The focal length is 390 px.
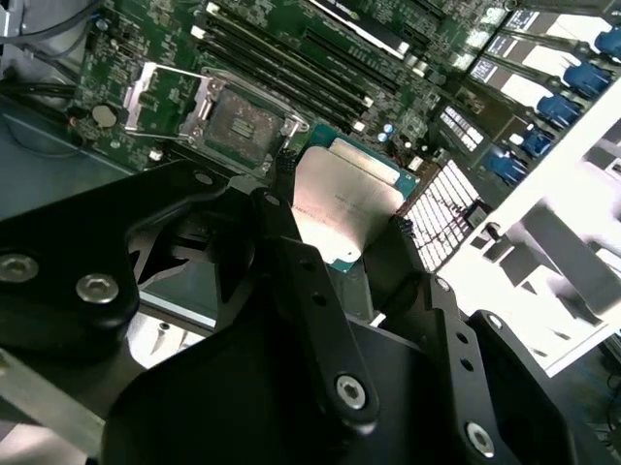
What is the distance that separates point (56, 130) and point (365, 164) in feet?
1.132

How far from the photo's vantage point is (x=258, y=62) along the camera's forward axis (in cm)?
31.7

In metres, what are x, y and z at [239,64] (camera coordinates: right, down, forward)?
(-0.058, -0.138, 0.318)

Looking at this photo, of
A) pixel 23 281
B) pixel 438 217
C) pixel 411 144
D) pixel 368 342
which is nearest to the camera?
pixel 23 281

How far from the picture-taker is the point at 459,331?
0.308 ft

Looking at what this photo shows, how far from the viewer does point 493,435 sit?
0.224 feet

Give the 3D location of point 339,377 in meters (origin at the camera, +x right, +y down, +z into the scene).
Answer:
(0.005, 0.024, 0.063)

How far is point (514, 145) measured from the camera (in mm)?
236

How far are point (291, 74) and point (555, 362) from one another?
528 mm

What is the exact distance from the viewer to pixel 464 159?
26.8 cm

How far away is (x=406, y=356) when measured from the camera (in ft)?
0.281

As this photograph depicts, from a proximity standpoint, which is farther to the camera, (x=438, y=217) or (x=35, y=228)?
(x=438, y=217)

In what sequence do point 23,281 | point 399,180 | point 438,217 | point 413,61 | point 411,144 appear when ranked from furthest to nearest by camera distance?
point 411,144, point 438,217, point 413,61, point 399,180, point 23,281

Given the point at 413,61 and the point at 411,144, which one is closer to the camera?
the point at 413,61

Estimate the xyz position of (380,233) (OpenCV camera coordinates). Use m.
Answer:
(0.029, 0.001, 0.153)

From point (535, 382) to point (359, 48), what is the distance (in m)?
0.289

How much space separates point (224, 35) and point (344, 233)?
23.4cm

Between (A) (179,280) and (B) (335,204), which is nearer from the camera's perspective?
(B) (335,204)

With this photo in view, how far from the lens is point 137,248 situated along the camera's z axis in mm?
85

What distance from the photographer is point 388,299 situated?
0.131m

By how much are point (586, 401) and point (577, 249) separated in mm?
2083

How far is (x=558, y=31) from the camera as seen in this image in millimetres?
302

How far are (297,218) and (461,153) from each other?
0.176 meters
